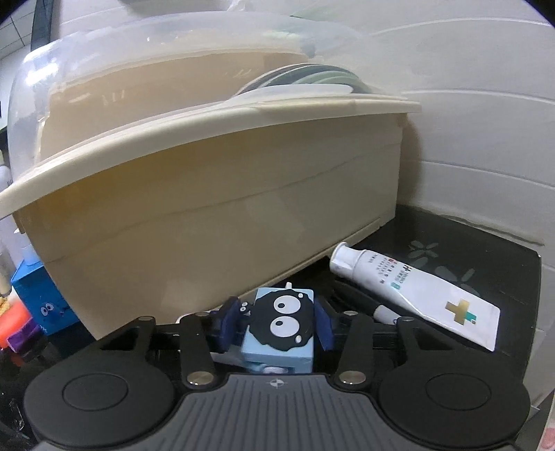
**Please compute the straight-line distance between the spot at (376, 38) and the spot at (249, 285). Answer in m. Tell me briefly.**
Approximately 0.372 m.

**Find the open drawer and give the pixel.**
This photo doesn't show any open drawer.

**What is the true 3D distance from the big beige dish box at (207, 215) to the spot at (431, 322)? Answer in m. Tell me briefly.**
They're about 0.174 m apart.

**Where in the image do you see a white tube, and how far from the camera (in m)?**
(412, 288), 0.180 m

**Do you see a pen anywhere? Return a boolean.**
true

